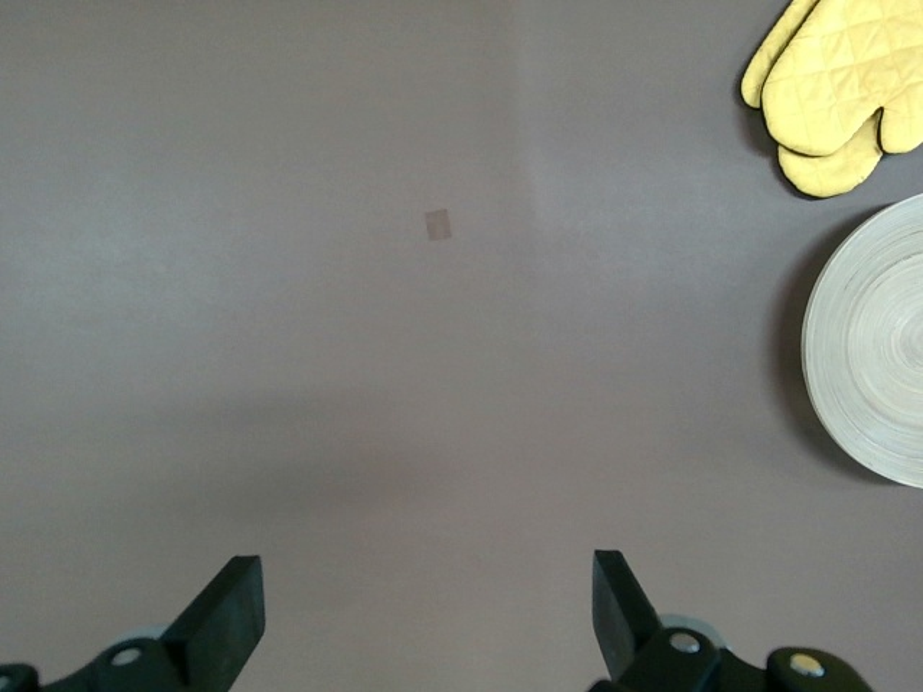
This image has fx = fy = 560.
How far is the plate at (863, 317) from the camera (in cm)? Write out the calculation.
Physical size: about 24.0 cm
Edge pixels: (862, 224), (862, 463)
Size in pixels = 463 - 224 = 239 px
Depth = focal length * physical size / size in pixels = 560 * 24.0 / 239 = 56.2 cm
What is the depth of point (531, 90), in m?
0.56
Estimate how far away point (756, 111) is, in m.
0.56
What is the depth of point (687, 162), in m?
0.57
